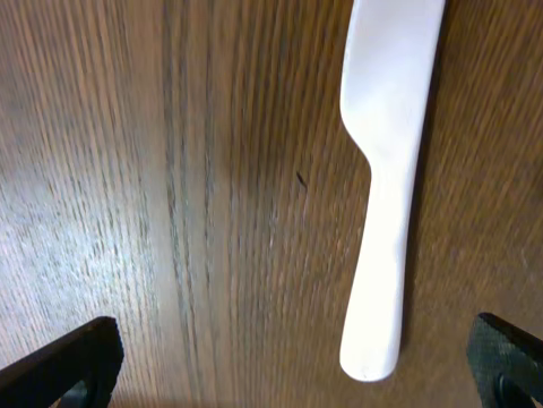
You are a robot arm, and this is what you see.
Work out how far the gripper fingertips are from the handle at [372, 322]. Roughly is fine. 2 inches
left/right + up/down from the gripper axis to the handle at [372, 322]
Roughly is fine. right: 1 inch / down: 1 inch
